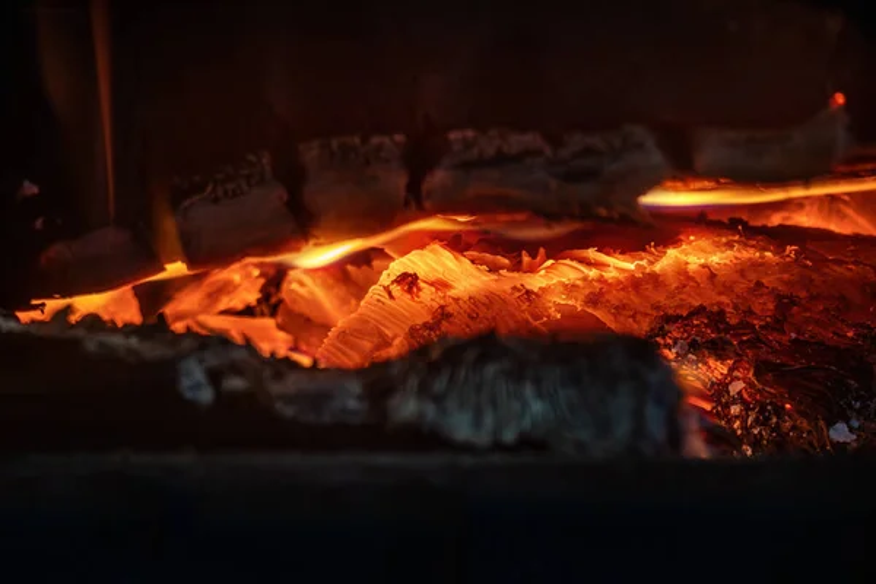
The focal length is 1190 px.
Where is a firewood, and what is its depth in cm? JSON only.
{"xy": [507, 394], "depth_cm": 48.8}
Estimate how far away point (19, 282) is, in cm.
64.0
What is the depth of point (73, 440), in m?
0.490
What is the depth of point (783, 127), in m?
0.604
